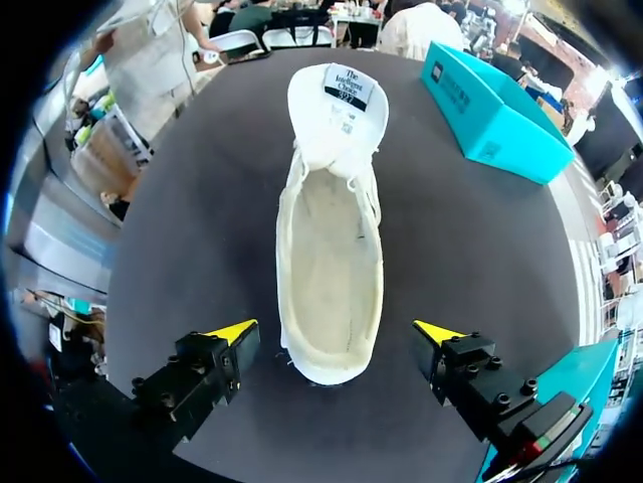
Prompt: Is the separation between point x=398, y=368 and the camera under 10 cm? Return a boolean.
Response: false

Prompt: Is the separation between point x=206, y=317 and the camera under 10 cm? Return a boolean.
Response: false

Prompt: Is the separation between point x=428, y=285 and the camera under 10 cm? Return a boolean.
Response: false

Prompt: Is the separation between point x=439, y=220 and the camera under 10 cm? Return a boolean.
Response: false

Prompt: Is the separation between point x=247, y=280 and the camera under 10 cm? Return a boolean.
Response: false

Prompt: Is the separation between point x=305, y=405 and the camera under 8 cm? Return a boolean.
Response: false

